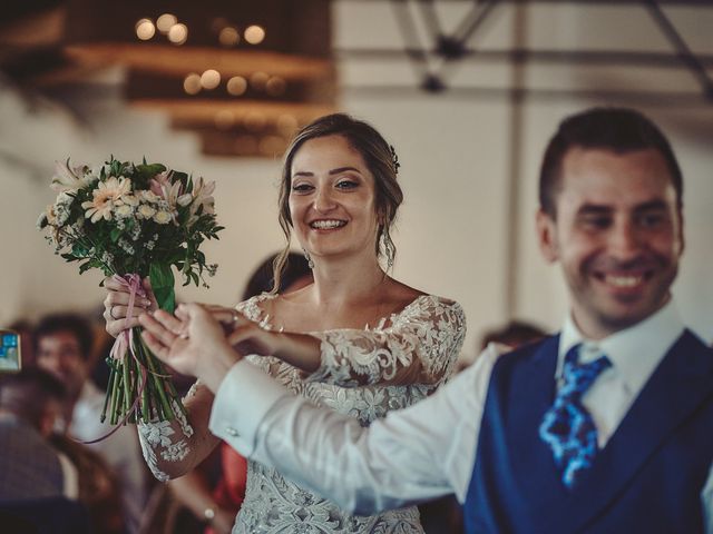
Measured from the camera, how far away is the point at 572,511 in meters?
1.86

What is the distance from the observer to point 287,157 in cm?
314

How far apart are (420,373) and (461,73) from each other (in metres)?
12.4

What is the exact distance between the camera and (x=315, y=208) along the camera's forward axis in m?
2.97

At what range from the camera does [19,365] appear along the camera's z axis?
2.82m

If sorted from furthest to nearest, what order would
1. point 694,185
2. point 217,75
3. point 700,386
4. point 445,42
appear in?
point 694,185 > point 445,42 > point 217,75 > point 700,386

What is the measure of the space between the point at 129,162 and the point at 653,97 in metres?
12.0

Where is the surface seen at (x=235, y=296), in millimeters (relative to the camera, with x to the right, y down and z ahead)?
(-1451, 354, 16062)

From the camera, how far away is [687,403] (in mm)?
1872

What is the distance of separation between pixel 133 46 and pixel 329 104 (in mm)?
2829

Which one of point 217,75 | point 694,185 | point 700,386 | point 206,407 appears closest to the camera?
point 700,386

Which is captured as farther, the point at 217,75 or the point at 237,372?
the point at 217,75

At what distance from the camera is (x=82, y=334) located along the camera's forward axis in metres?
7.46

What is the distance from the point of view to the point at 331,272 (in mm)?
3082

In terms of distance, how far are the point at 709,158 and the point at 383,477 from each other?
1258cm

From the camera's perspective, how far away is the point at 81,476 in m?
5.59

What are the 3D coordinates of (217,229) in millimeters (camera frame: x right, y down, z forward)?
(-312, -84, 3010)

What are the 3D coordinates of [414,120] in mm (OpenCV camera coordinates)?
(652, -1633, 14914)

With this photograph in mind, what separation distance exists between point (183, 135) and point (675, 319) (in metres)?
13.9

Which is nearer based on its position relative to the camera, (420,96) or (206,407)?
(206,407)

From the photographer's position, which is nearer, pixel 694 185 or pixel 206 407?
pixel 206 407

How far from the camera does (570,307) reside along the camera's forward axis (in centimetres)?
201

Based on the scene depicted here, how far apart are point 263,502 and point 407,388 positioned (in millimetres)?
428
